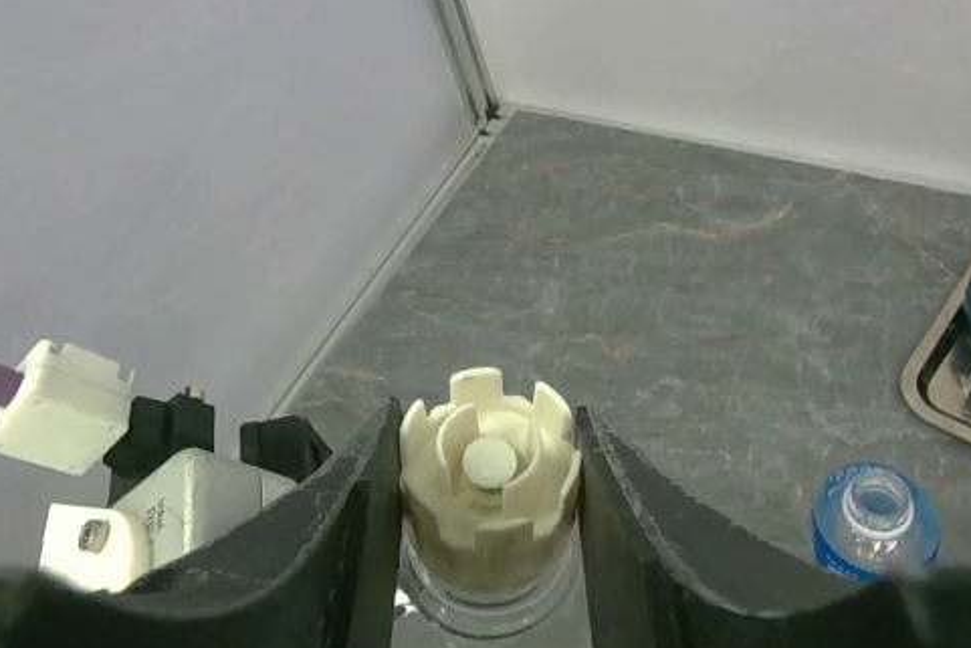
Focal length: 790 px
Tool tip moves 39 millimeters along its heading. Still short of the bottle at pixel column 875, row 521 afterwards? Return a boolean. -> true
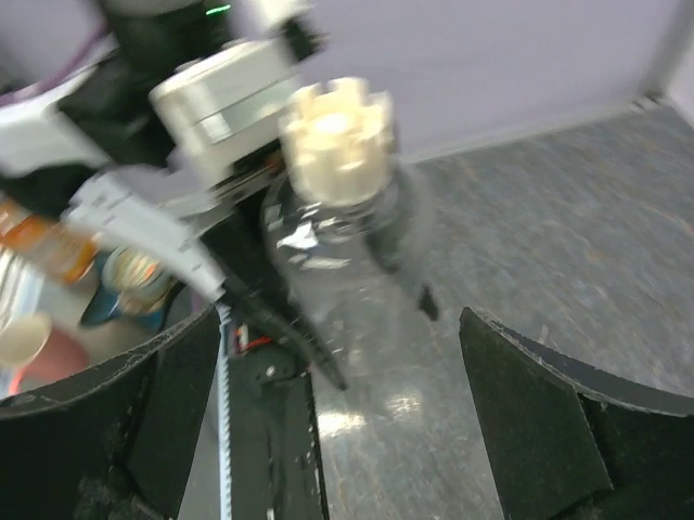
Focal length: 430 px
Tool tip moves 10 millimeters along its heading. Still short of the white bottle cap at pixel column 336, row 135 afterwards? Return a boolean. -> true
